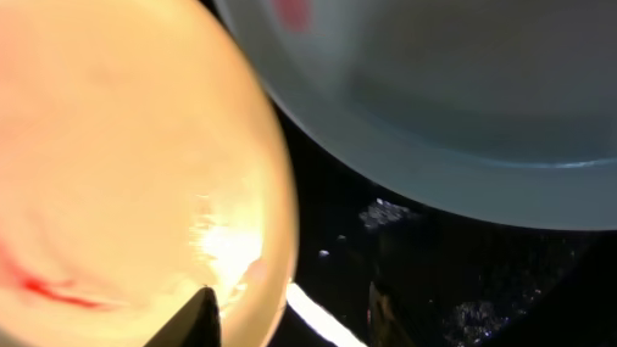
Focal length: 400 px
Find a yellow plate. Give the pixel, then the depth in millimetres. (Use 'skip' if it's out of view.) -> (79, 173), 148 mm
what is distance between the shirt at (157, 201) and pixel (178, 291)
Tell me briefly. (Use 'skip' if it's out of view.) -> skip
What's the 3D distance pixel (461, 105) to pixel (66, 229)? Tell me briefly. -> Pixel (66, 229) lies at a distance from pixel (461, 105) of about 155 mm.
